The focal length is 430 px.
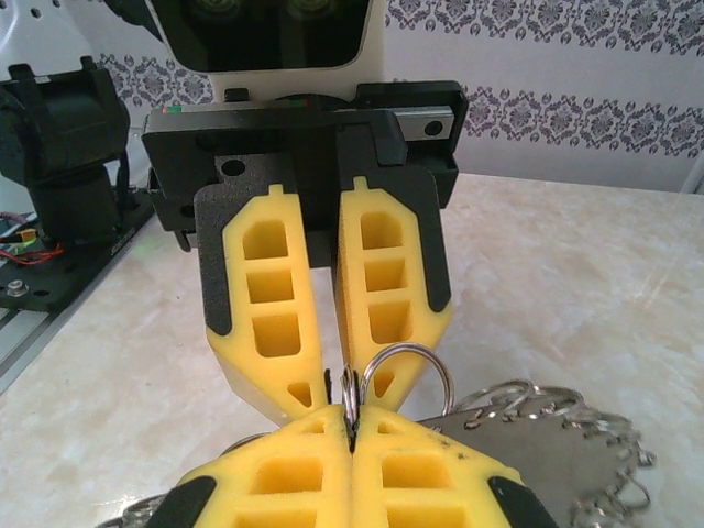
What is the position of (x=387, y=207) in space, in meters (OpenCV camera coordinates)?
(0.009, -0.016, 0.113)

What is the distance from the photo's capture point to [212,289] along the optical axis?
10.2 centimetres

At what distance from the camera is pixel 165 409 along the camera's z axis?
0.261 metres

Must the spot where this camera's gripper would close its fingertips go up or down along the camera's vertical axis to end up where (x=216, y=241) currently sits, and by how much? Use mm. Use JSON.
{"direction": "up", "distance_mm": 42}

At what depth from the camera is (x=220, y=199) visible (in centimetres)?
10.9

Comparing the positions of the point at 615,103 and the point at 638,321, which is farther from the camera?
the point at 615,103

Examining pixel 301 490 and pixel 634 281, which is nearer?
pixel 301 490

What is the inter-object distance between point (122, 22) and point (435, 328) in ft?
2.210

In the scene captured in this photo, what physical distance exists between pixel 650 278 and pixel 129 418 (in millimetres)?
461

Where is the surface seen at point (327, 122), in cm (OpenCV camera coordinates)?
(-0.7, -4.0, 12.0)

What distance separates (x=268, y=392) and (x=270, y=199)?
0.047 meters

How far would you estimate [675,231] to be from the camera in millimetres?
508

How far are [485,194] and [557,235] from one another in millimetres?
113

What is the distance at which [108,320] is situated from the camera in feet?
1.046

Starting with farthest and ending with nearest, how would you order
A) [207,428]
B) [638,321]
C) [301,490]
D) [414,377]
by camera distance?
[638,321]
[207,428]
[414,377]
[301,490]

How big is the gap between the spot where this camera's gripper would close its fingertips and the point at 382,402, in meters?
0.010

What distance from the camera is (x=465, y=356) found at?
0.316m

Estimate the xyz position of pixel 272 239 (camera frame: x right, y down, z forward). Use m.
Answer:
(-0.021, -0.008, 0.112)

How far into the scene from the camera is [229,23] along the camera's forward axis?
9.0 cm

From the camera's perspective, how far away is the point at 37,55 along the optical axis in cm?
30.2

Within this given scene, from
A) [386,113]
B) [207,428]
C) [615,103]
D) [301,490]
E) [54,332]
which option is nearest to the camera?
[301,490]

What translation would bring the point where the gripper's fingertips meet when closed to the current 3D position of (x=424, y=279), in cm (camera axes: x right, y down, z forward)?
(1.7, -3.2, 1.6)

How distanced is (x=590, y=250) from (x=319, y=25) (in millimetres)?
446

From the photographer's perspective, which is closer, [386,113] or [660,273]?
[386,113]

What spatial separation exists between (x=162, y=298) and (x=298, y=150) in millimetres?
266

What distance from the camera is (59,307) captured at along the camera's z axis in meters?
0.325

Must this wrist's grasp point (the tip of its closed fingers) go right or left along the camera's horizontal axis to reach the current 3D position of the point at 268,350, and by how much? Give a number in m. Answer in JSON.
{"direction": "left", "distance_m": 0.021}
